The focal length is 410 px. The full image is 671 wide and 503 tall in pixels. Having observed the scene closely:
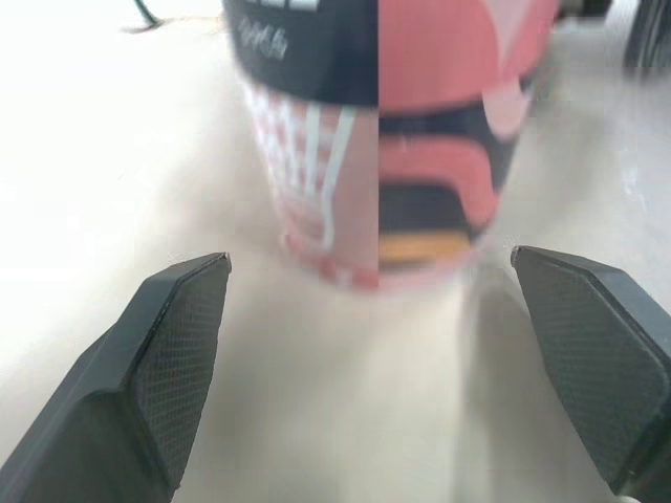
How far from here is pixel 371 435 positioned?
0.290 ft

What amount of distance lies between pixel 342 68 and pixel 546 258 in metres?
0.06

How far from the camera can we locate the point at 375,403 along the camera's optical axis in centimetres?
9.3

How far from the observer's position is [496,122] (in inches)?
2.98

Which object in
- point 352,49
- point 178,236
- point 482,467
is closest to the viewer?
point 352,49

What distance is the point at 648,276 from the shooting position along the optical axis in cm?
10.4

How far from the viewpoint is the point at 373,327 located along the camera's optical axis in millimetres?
106

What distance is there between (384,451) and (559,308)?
0.151 feet

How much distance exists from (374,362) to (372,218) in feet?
0.12

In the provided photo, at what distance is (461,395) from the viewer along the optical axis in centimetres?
9.3

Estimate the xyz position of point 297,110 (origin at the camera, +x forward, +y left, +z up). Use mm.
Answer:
(73, 7, 25)

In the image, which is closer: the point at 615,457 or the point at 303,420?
the point at 615,457

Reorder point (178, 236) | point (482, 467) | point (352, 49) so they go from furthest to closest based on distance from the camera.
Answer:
1. point (178, 236)
2. point (482, 467)
3. point (352, 49)

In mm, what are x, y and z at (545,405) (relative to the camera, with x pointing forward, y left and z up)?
(90, -46, -34)

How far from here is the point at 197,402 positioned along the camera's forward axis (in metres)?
0.08

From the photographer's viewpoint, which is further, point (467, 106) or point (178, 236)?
point (178, 236)

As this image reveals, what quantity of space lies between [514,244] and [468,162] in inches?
1.76

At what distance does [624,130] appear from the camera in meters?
0.14

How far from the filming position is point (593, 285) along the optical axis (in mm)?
70

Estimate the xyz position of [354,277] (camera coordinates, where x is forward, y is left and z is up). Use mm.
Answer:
(104, -5, -7)

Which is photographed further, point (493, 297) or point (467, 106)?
point (493, 297)

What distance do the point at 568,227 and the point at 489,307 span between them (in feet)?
0.12
